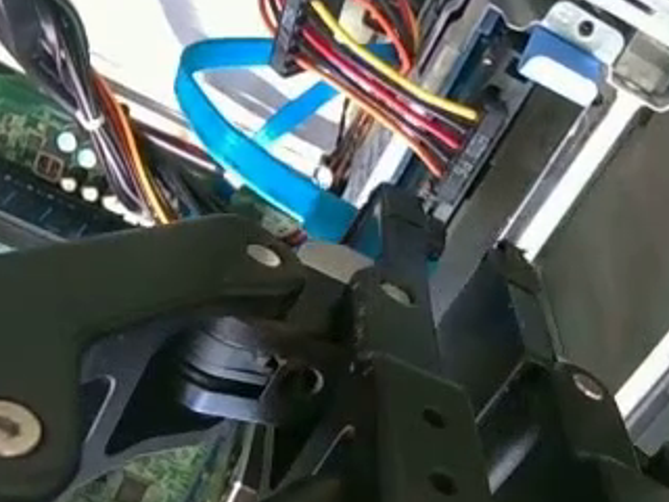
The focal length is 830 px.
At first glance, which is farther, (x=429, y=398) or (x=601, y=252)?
(x=601, y=252)

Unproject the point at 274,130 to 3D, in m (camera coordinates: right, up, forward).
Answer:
(-0.020, 0.040, 0.283)

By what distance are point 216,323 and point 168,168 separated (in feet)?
0.66

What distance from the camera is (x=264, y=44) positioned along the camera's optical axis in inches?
8.26

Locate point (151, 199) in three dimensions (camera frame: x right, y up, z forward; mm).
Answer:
(-64, 18, 299)

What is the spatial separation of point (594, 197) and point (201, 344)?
264 mm

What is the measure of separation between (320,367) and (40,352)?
40 mm

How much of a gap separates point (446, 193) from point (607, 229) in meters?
0.14

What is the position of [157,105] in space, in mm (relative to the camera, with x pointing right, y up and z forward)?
(-73, 60, 356)

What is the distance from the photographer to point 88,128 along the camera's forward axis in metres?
0.28

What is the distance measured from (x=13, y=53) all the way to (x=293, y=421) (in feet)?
0.60

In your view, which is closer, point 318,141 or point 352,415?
point 352,415

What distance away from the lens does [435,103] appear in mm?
183

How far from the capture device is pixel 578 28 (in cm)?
17.2

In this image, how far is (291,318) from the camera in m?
0.11

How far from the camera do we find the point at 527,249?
201mm

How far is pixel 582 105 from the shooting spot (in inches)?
6.96

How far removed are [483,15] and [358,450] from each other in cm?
12.6

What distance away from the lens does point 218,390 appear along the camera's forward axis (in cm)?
10.9

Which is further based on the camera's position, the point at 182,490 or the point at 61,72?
the point at 182,490

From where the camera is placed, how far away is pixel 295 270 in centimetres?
11.8

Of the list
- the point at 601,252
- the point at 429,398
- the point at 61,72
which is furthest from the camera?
the point at 601,252

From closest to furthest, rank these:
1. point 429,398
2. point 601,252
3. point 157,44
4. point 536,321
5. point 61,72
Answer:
point 429,398
point 536,321
point 61,72
point 601,252
point 157,44
